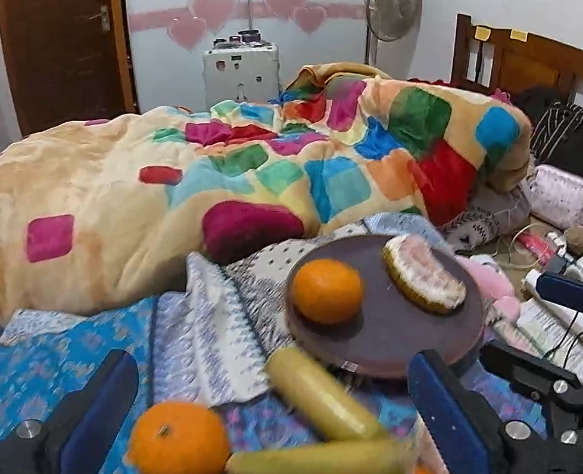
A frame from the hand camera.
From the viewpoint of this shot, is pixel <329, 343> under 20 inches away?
yes
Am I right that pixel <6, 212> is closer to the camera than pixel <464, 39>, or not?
yes
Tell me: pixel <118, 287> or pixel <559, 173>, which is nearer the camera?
pixel <118, 287>
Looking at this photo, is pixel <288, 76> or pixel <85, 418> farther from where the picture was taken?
pixel <288, 76>
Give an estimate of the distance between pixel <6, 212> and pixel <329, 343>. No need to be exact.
24 inches
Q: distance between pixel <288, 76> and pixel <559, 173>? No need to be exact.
64 inches
